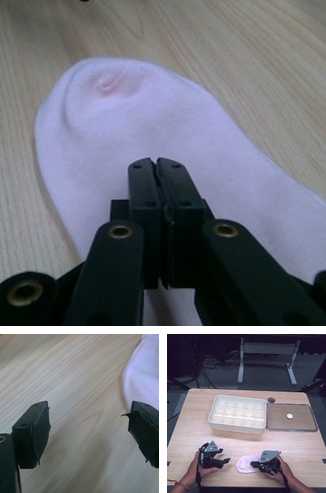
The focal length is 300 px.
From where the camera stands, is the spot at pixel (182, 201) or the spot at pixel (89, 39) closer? The spot at pixel (182, 201).
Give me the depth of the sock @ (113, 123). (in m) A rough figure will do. 0.13 m.
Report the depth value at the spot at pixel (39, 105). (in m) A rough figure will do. 0.14 m.
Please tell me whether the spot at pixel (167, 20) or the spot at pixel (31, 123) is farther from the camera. The spot at pixel (167, 20).
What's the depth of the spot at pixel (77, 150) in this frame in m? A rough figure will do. 0.12 m.
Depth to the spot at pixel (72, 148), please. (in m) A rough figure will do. 0.12 m.
